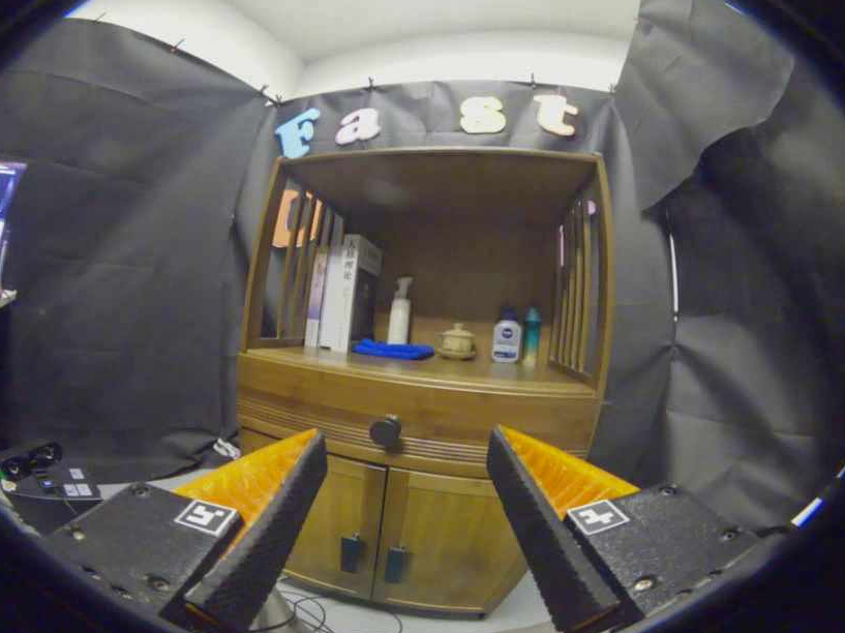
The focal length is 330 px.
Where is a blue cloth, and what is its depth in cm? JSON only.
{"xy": [371, 348], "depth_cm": 66.0}
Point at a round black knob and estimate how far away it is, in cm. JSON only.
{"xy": [385, 430], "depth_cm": 38.2}
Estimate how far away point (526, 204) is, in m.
0.619
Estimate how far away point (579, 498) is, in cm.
7.7
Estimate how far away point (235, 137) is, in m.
1.180
